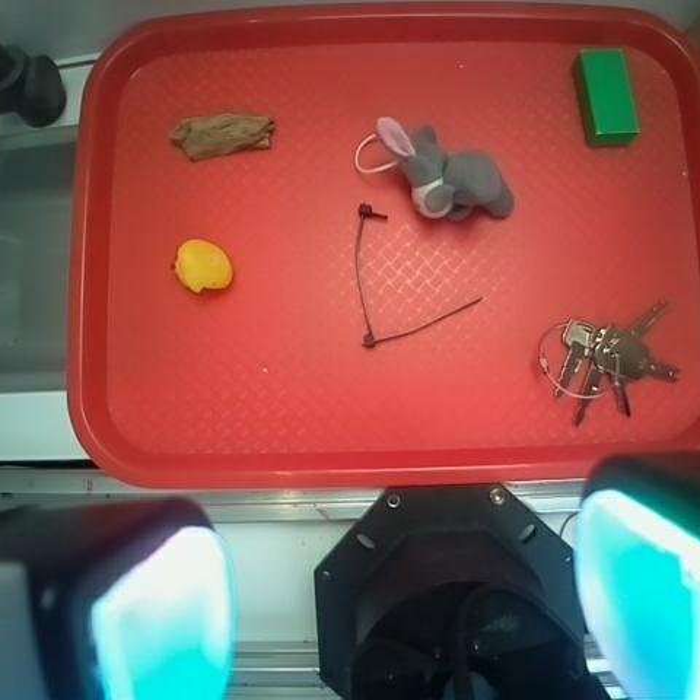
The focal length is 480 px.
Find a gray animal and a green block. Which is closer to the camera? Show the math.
Gray animal: at (455, 183), depth ~ 26.6 cm
Green block: at (601, 79), depth ~ 30.5 cm
Comparison: 26.6 < 30.5
Answer: gray animal
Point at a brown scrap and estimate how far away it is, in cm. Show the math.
Position in the image: (219, 134)
Opposite edges: (173, 141), (271, 130)
Apparent span = sqrt((271 - 173)**2 + (141 - 130)**2) = 99 px
True span ~ 6.5 cm
Distance from the camera = focal length * true span / apparent span = 480 * 6.5 / 99 = 31.5 cm
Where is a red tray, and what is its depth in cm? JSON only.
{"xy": [248, 385], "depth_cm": 29.7}
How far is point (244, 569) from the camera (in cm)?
29.5
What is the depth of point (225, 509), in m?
0.295
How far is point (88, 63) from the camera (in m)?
0.321
